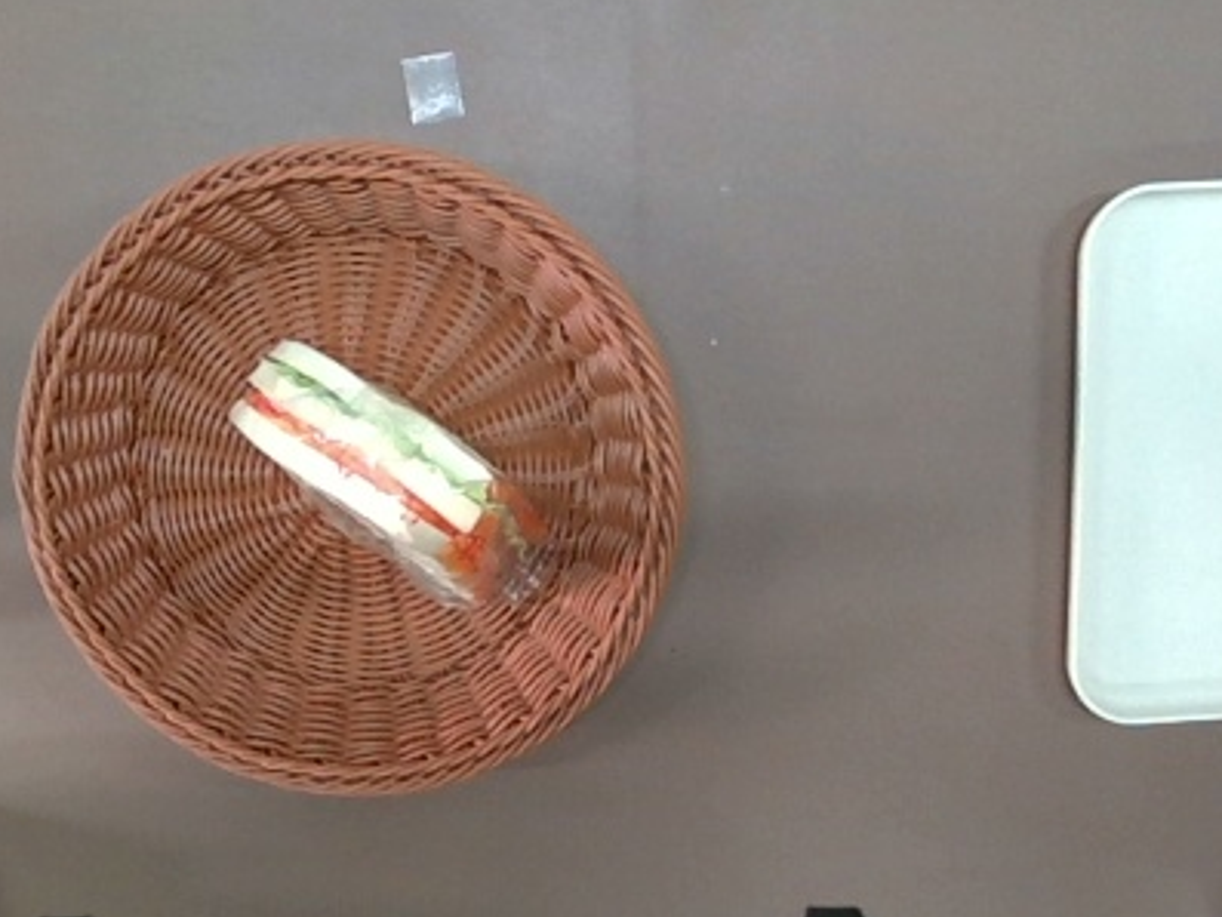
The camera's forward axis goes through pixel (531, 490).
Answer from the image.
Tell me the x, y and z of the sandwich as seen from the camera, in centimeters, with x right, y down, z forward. (-5.8, -0.9, 47.8)
